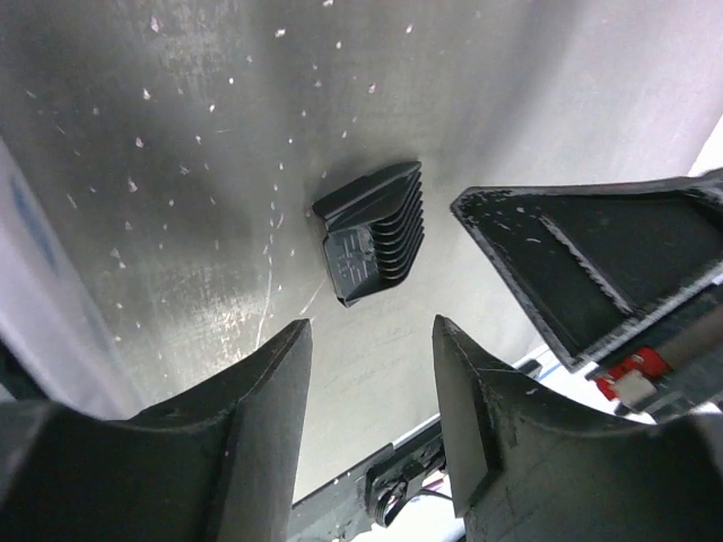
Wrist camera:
Need depth of the spot at pixel (621, 355) from the camera. Answer in meters. Digits only.
0.131
the depth at the spot at pixel (115, 300) in meters? Digits only.
0.129
Give me the depth of the spot at pixel (586, 204). Answer in meters. Digits only.
0.144
